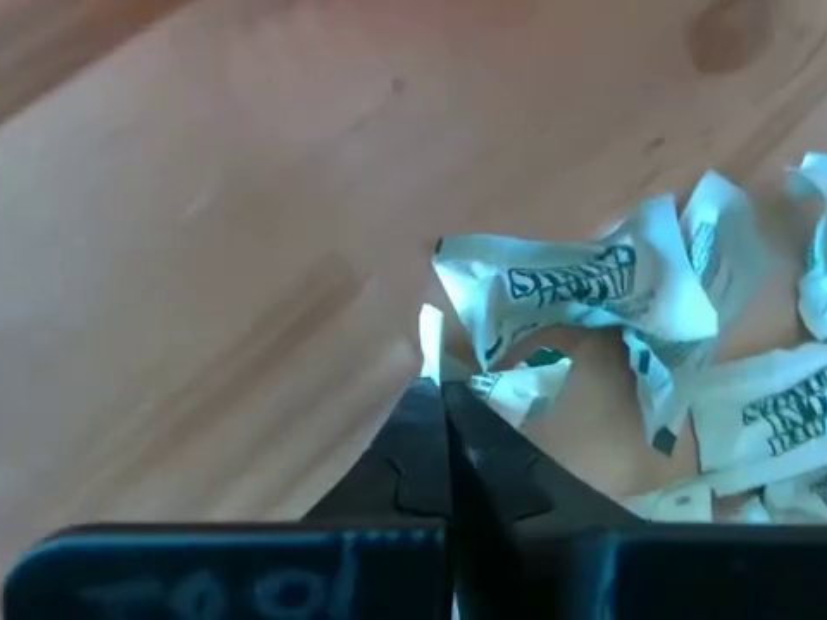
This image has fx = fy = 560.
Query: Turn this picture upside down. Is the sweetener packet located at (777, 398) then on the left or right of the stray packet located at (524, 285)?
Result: left
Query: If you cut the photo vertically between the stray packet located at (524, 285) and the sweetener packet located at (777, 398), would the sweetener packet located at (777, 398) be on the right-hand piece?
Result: yes
